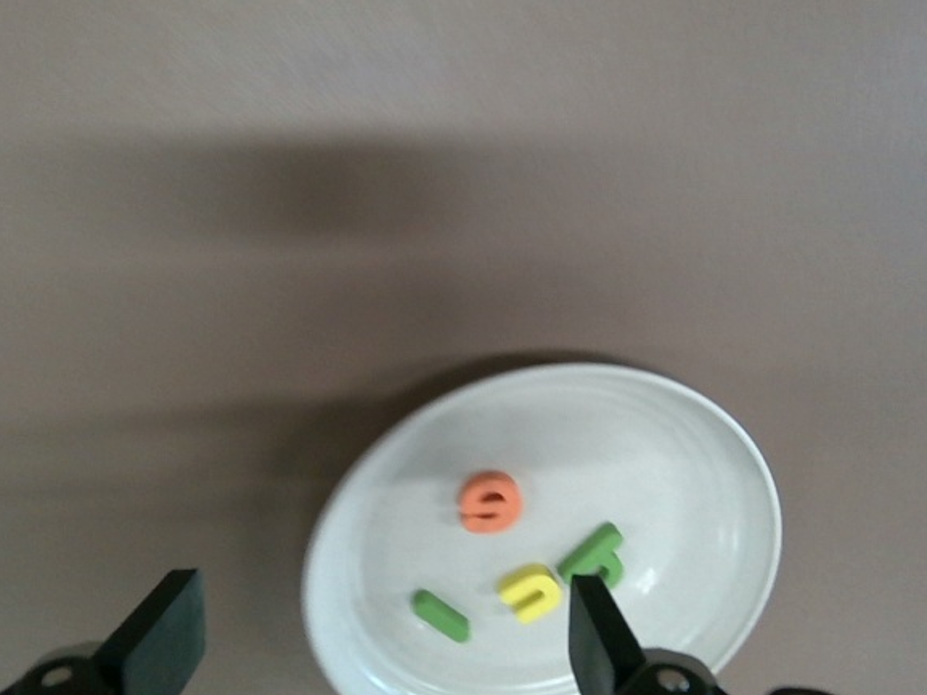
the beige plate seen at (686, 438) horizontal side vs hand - right
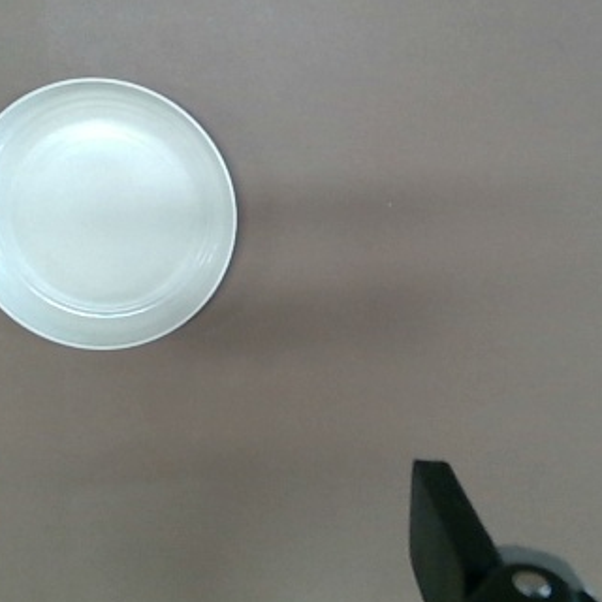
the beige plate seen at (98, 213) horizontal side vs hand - left
